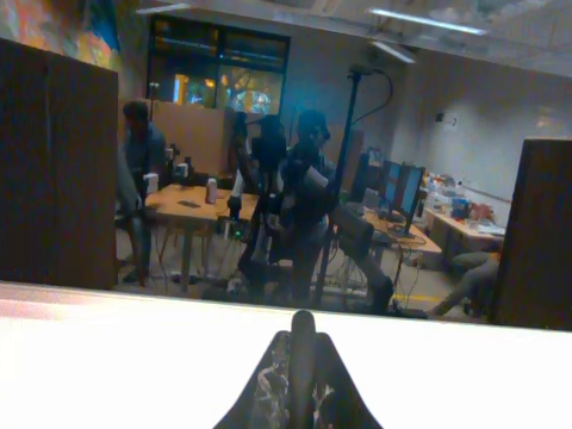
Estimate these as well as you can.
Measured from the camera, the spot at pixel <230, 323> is 0.6 m away.
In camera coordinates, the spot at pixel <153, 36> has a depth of 4.0 m.
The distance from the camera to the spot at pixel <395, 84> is 4.1 m.
